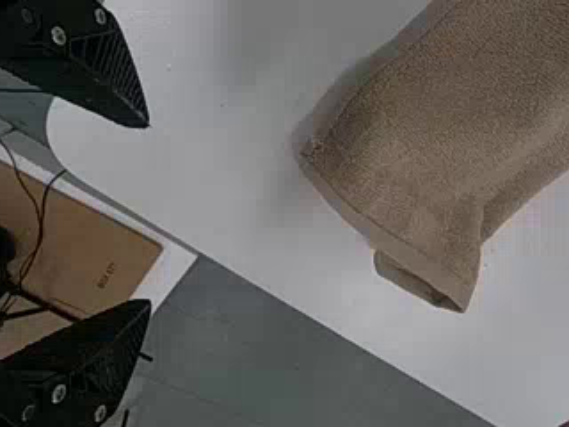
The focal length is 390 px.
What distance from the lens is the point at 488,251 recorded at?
31.5 centimetres

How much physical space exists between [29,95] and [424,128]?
3.822 feet

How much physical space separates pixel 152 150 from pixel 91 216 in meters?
0.926

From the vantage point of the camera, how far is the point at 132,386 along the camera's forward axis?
64.45 inches

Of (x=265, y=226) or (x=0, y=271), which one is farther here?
(x=0, y=271)

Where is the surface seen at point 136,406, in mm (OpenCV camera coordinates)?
(-649, 847, 1707)

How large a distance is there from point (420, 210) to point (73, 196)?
1.043 meters

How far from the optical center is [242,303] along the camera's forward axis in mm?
1414

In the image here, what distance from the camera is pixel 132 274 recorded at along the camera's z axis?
117.8 centimetres

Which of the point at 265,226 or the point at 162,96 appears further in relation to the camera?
the point at 265,226

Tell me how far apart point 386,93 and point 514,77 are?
7.7 centimetres

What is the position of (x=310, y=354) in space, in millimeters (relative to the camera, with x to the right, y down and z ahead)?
(106, 571, 1556)

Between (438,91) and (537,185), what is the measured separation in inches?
4.15

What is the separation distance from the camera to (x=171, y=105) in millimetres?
253

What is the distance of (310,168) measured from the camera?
25.7 centimetres

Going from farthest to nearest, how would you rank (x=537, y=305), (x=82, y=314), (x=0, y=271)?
(x=82, y=314) → (x=0, y=271) → (x=537, y=305)

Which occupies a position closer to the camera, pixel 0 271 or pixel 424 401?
pixel 0 271

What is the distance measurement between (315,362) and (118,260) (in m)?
0.886

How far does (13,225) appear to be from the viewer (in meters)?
1.080

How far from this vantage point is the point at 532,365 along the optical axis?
0.389 m

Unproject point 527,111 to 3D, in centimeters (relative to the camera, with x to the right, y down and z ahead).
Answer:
(14.5, -6.1, 22.4)

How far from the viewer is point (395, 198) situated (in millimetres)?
243

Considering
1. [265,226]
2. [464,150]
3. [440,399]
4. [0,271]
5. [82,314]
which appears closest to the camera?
[464,150]
